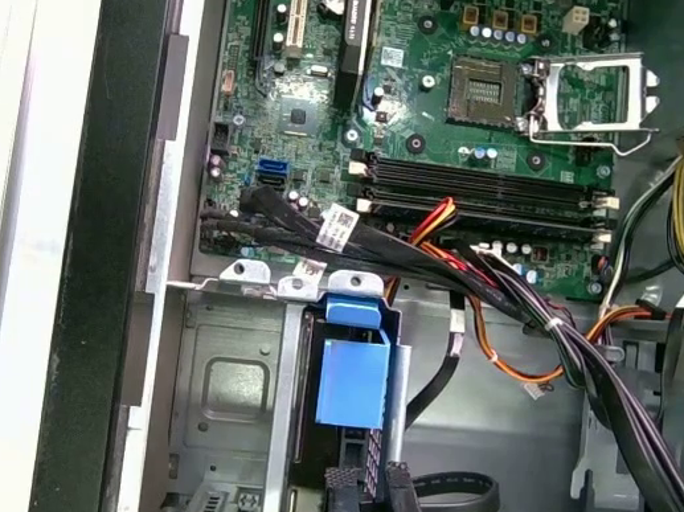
more remote of the spot at (564, 93) and the spot at (62, 433): The spot at (564, 93)
the spot at (65, 442) depth: 0.136 m
the spot at (658, 33) camera depth: 0.310 m
depth at the disk at (351, 381): 0.162 m
sensor-to-spot at (204, 372) distance: 0.306 m
closer one (the spot at (121, 156), the spot at (506, 155)): The spot at (121, 156)
est. distance the disk at (351, 381) to the spot at (506, 155): 0.211 m
